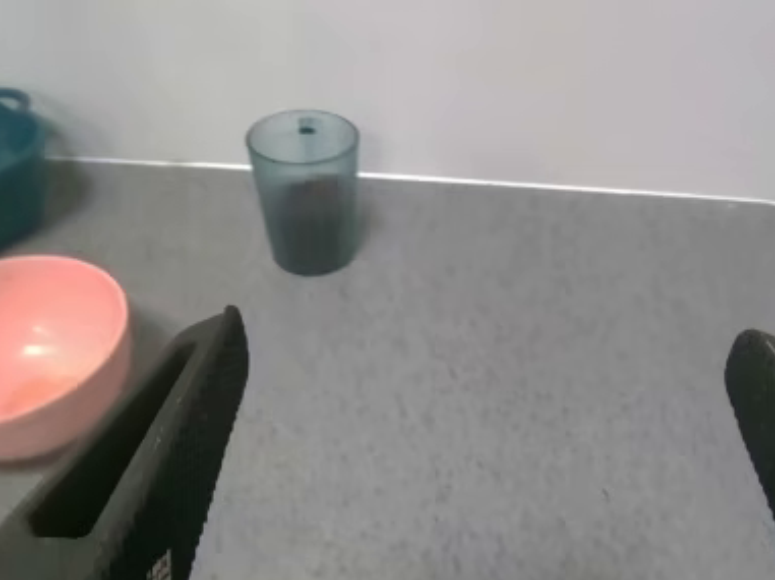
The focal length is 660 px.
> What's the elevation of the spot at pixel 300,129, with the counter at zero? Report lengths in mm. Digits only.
83
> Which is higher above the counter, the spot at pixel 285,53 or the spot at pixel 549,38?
spot at pixel 549,38
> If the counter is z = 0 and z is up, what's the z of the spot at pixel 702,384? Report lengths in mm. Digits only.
0
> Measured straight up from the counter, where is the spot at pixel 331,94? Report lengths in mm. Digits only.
83
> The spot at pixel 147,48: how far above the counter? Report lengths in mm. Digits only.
116
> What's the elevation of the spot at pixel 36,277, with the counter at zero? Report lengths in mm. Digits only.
59
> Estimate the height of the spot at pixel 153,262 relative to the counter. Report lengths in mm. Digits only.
0
